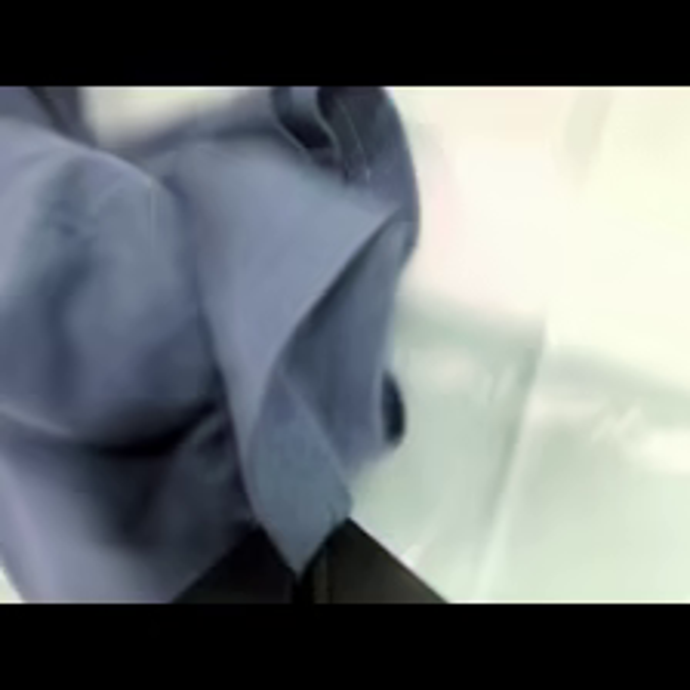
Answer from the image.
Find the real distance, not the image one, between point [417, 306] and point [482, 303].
0.8 inches.

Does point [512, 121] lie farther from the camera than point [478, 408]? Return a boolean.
False

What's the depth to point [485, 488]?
9.0 inches.

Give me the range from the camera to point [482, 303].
8.1 inches.

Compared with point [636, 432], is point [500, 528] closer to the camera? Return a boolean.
False

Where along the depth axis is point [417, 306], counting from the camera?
8.6 inches.

